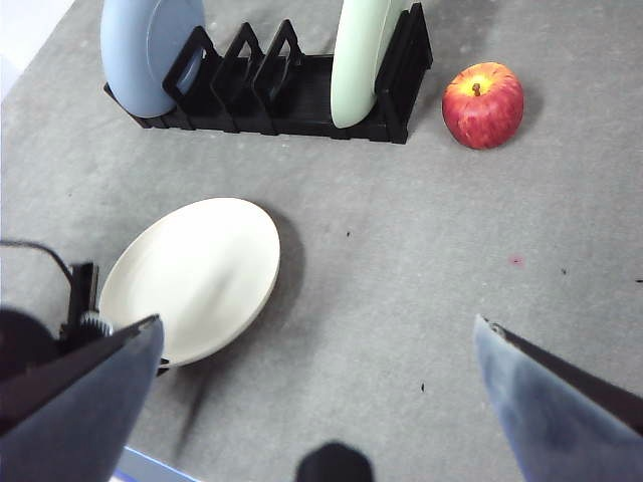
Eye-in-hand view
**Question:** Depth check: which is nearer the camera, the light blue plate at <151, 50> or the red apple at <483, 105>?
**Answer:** the red apple

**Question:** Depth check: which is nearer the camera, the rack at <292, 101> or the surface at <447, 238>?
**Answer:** the surface at <447, 238>

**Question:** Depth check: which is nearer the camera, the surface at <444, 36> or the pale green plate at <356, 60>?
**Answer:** the pale green plate at <356, 60>

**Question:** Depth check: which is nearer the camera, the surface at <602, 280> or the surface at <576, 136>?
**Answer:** the surface at <602, 280>

